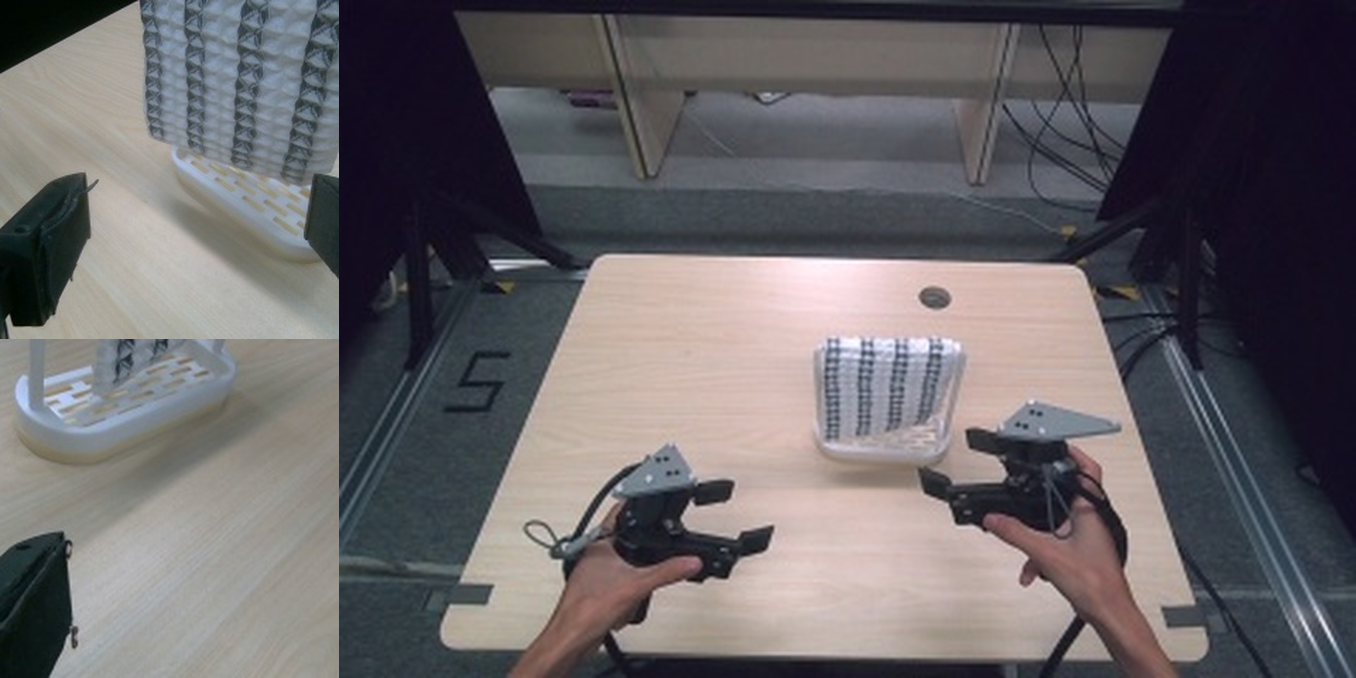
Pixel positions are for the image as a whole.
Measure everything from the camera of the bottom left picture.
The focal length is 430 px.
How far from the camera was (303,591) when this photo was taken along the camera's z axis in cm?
23.2

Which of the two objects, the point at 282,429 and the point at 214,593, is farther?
the point at 282,429

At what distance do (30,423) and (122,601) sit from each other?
0.11m

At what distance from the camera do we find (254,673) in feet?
0.64

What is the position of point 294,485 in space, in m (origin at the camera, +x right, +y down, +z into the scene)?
(0.084, -0.015, 0.287)

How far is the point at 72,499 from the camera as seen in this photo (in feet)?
0.79

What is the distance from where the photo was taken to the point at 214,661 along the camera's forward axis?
0.20 meters

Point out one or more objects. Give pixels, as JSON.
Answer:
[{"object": "rack", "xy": [120, 409]}]

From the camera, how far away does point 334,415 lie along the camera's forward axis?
1.175 feet

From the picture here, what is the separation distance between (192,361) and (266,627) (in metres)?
0.22

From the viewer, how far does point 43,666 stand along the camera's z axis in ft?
0.27

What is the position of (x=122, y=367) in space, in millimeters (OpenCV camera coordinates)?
(-21, -64, 202)

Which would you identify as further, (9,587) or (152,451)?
(152,451)

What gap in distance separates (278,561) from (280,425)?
13.0 cm

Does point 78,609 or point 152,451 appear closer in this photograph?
point 78,609

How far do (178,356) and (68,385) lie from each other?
0.323 ft

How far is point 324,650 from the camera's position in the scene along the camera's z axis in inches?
8.27

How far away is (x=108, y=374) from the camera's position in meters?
0.20
